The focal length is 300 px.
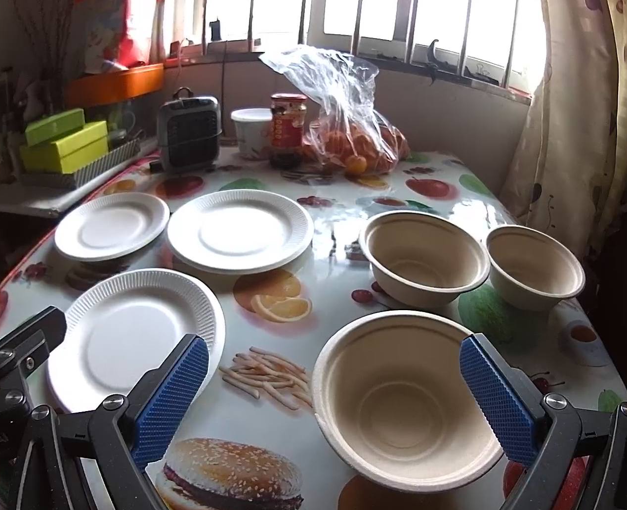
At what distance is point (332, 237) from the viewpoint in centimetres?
36.7

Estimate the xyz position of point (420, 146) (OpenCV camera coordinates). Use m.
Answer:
(0.276, -0.282, 0.723)

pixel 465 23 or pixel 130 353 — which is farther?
pixel 465 23

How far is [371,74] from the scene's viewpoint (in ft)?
1.774

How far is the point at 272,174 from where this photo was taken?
51.7 centimetres

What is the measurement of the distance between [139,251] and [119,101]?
540mm

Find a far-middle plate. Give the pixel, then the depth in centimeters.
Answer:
(238, 229), 36.3 centimeters

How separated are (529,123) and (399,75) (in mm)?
363

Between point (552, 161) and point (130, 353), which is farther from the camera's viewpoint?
point (552, 161)

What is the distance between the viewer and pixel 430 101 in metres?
0.658

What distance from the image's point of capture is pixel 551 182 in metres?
0.463

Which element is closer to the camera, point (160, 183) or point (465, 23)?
point (160, 183)

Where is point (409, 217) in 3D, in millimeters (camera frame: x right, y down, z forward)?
(105, -40, 320)

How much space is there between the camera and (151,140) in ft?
2.340

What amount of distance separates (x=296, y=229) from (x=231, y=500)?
11.46 inches

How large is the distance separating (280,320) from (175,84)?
79.6 cm

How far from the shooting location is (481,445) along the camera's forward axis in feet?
0.446

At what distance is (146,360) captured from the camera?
0.210 metres
